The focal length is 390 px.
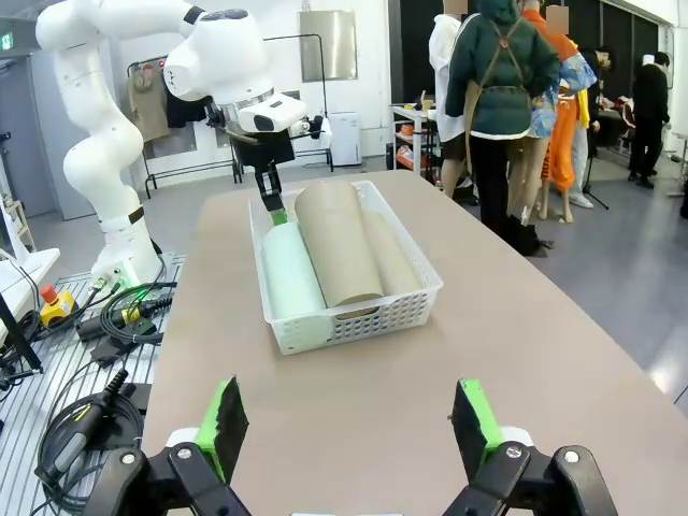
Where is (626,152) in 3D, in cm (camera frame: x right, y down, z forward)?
(389.3, -167.6, 426.9)

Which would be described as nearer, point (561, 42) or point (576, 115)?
point (561, 42)

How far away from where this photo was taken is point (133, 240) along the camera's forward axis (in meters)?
0.82

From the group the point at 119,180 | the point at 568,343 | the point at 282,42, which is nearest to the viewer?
the point at 568,343

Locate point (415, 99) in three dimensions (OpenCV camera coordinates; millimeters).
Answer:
(771, -1929, 4022)

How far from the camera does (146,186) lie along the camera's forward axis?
3790mm

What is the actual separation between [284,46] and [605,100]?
13.618ft

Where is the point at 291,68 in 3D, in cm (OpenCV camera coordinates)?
(-55.8, -209.8, 361.6)

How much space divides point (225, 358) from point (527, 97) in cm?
191.7

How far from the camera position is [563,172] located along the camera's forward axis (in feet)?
8.08

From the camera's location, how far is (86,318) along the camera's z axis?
28.99 inches

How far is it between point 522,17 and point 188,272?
6.286ft

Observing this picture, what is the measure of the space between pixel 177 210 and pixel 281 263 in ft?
10.69

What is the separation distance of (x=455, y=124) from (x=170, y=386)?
2.16 metres

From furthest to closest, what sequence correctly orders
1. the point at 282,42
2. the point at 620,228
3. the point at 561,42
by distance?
the point at 282,42
the point at 620,228
the point at 561,42

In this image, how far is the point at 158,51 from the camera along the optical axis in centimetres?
323.0

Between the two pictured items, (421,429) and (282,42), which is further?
(282,42)

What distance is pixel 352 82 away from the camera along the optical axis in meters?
3.82

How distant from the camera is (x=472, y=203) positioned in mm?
2934

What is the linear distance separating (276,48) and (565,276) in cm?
335.4

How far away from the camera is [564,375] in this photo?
0.40 m

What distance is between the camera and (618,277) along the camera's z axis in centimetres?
201.4

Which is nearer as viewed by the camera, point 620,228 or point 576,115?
point 576,115
